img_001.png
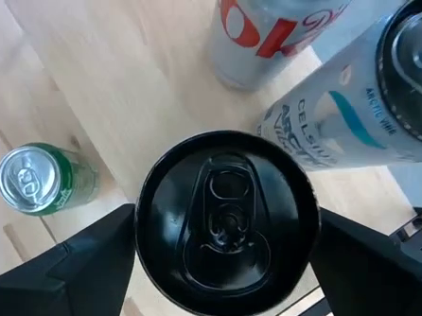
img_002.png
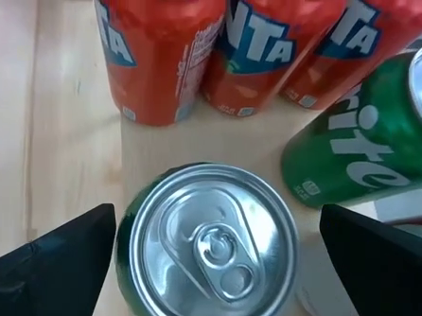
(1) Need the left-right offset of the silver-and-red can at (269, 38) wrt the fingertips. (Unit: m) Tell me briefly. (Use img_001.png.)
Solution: About 0.028 meters to the right, I think.
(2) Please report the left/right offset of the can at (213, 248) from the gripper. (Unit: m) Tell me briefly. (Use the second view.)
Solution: Best guess: 0.005 meters to the left.
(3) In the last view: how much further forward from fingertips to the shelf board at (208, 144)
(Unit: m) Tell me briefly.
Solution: 0.131 meters.
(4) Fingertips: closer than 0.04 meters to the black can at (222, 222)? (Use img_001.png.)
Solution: Yep.
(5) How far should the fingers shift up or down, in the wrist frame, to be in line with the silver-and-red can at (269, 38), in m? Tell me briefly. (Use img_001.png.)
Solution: Moving 0.062 meters up aligns it.
